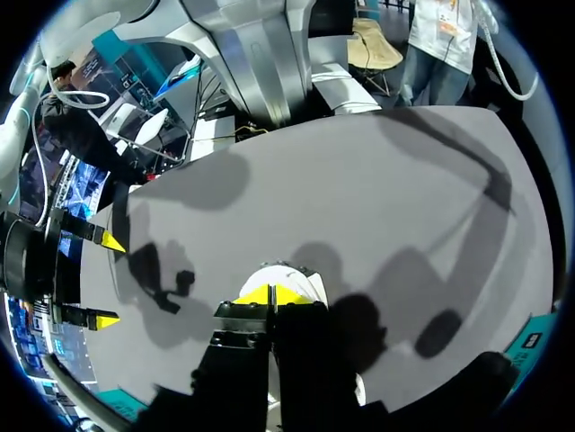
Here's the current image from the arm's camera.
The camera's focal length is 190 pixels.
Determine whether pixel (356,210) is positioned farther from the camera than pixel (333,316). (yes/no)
yes

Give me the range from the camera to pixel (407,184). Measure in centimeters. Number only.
26.3

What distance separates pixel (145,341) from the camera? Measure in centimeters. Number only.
25.8

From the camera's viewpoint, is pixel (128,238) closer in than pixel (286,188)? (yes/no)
no

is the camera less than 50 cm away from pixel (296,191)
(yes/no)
yes

